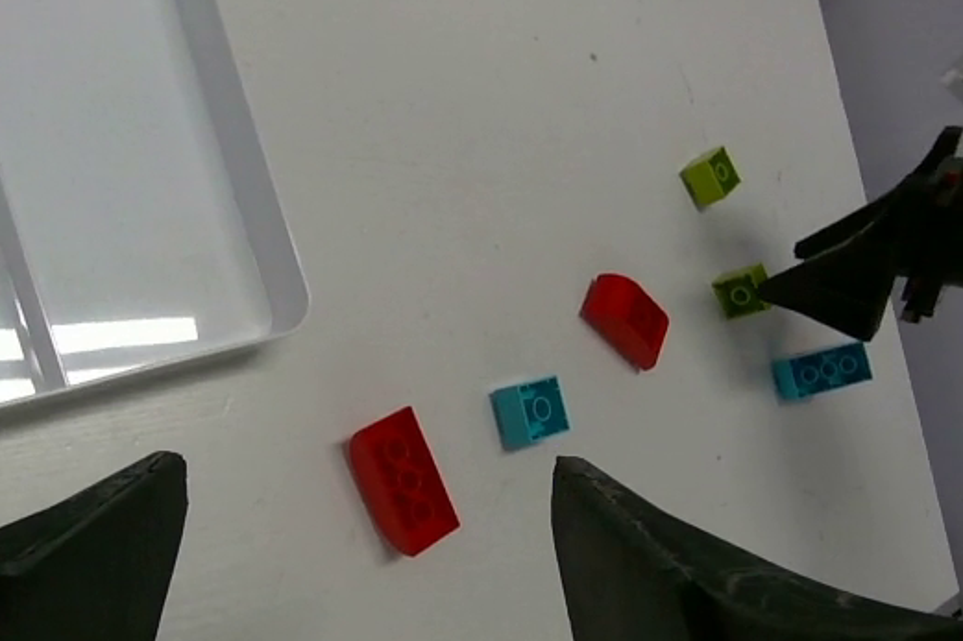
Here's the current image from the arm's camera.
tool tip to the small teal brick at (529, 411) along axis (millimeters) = 159
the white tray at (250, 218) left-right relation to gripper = left
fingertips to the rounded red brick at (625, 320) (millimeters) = 335
